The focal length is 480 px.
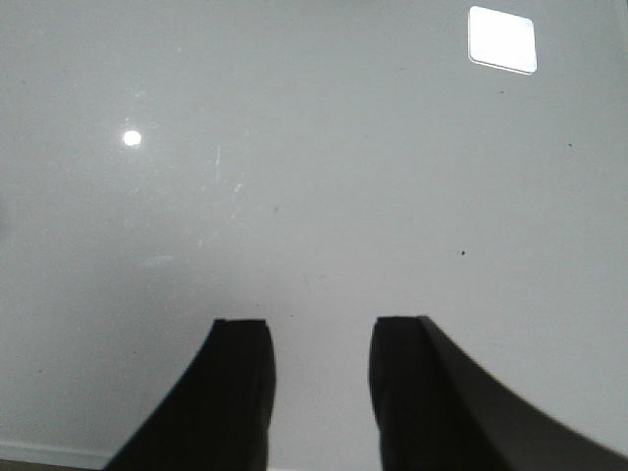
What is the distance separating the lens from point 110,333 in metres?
0.313

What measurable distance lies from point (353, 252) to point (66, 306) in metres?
0.200

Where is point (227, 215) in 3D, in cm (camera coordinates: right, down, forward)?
(-6.2, -0.7, 35.8)

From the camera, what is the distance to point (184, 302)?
1.079 ft

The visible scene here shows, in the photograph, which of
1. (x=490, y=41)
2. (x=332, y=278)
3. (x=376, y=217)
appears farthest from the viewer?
(x=490, y=41)

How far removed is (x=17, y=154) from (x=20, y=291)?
0.335 ft

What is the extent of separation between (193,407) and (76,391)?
10.34 inches

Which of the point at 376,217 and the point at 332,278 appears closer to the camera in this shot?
the point at 332,278

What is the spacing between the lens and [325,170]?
38.9 cm

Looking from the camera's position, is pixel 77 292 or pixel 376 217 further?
pixel 376 217

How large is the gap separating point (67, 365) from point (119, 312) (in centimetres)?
4.2

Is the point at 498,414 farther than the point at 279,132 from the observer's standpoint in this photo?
No

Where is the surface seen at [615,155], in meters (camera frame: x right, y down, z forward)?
(0.281, -0.063, 0.449)

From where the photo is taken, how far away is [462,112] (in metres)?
0.437

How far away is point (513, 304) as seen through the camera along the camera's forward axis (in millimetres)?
372

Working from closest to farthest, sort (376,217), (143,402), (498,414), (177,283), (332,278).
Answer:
(498,414) < (143,402) < (177,283) < (332,278) < (376,217)

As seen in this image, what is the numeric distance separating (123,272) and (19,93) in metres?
0.164

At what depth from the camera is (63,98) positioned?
372 millimetres

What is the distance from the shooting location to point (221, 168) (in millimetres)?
373

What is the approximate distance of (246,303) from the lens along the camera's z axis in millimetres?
336

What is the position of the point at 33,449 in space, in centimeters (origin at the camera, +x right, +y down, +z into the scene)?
(-16.1, 13.1, 28.2)

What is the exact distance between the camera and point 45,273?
321 mm

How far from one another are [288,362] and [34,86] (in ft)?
0.925
